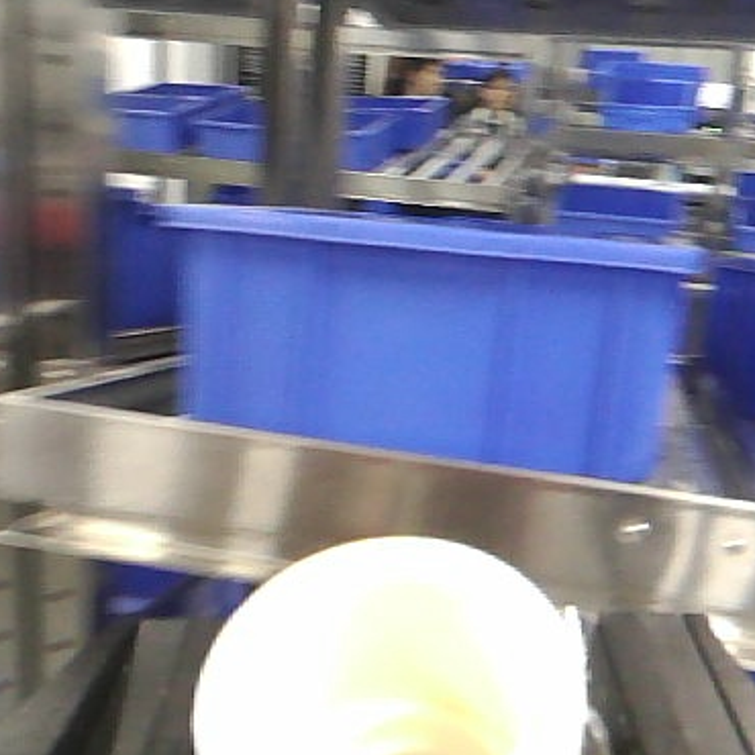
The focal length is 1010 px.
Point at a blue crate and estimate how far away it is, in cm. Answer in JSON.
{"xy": [486, 345], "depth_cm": 63.1}
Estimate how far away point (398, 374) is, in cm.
64.6
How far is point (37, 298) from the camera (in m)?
0.789
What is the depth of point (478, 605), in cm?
10.8
